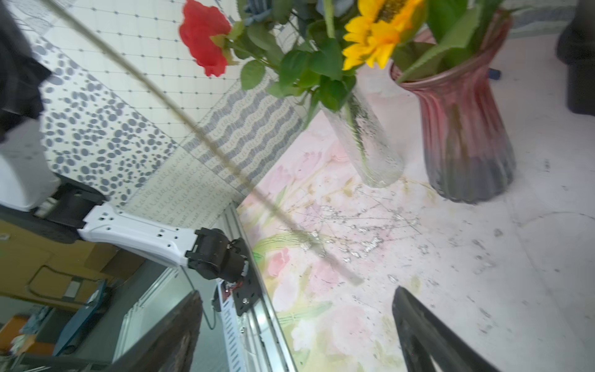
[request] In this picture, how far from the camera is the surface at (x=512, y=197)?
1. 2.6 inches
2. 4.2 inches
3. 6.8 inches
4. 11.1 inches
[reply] 4
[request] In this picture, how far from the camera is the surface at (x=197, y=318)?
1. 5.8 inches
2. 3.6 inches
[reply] 2
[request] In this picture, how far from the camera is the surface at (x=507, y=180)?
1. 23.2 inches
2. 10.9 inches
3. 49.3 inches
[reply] 2
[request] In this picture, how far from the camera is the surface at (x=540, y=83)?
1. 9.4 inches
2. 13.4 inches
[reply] 2
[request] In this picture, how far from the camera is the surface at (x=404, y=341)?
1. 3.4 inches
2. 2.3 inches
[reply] 1
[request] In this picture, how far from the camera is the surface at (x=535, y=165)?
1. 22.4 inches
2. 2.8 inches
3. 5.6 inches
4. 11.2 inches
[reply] 4
